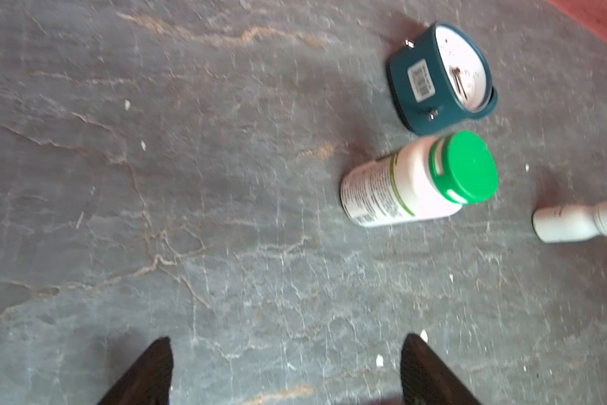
If the camera wanted to lean toward the white pill bottle at pixel (438, 175), which way would it lean, right or left? Return JSON.
=> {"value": "right"}
Suppose you trimmed away the right half of the picture. Would most of the white pill bottle at pixel (438, 175) remain? Return JSON.
=> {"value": "no"}
